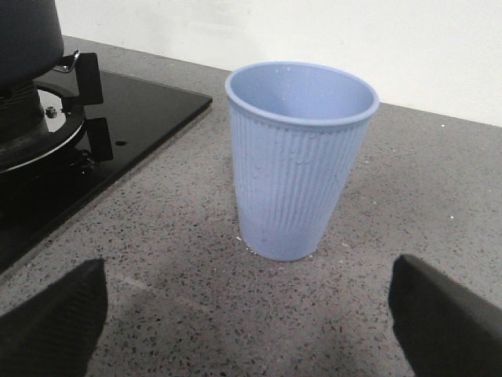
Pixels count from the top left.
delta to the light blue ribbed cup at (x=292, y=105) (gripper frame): Right 25 mm, then up 31 mm, then forward 136 mm
